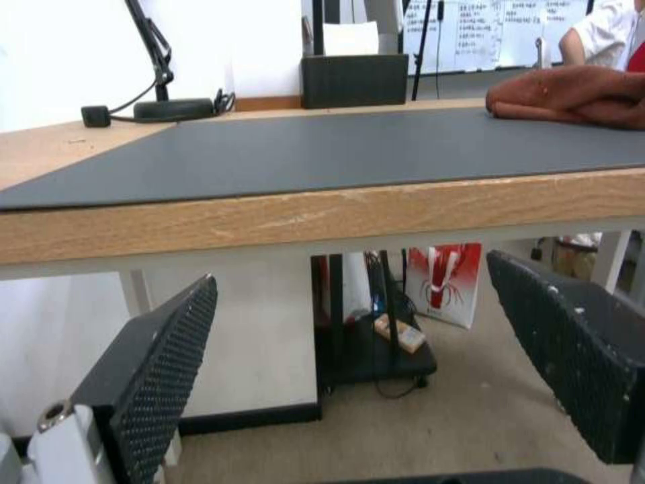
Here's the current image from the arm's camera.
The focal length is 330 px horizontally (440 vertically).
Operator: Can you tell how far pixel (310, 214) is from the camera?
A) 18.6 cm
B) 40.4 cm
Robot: A) 18.6 cm
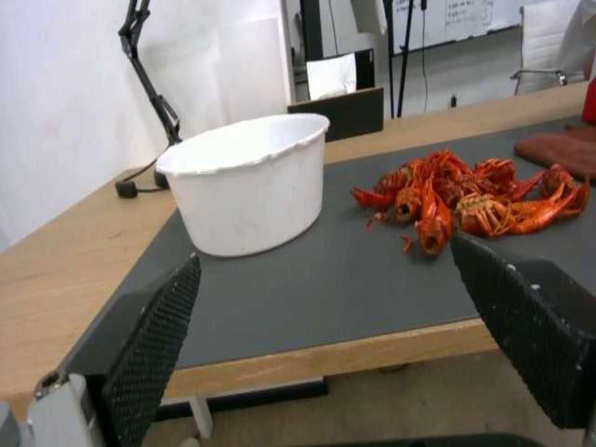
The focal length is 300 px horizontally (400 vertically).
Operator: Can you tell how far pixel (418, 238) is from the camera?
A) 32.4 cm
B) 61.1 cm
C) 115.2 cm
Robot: A) 32.4 cm
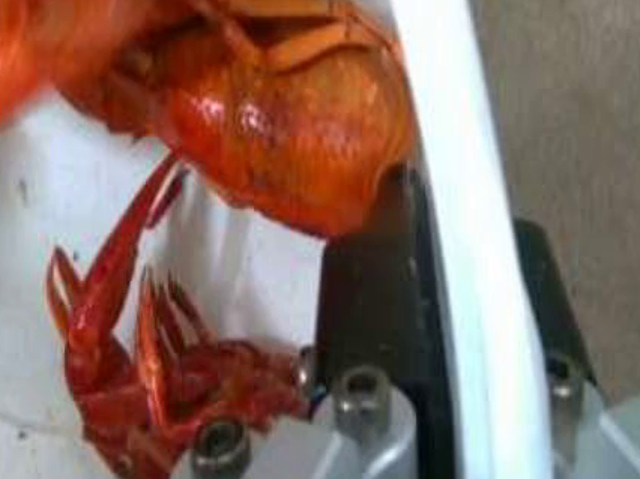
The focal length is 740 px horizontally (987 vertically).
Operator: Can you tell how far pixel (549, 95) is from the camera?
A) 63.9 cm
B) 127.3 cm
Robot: A) 63.9 cm
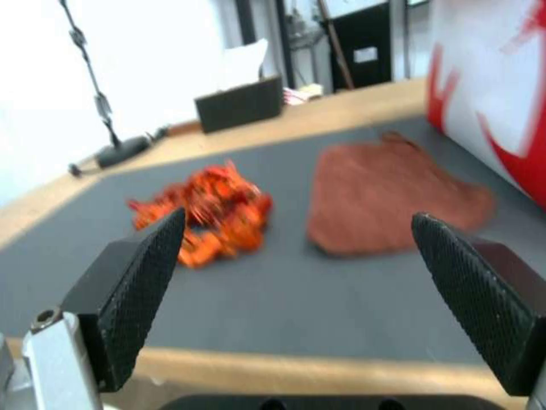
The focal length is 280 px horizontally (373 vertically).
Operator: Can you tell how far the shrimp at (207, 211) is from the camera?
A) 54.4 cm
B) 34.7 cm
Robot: B) 34.7 cm
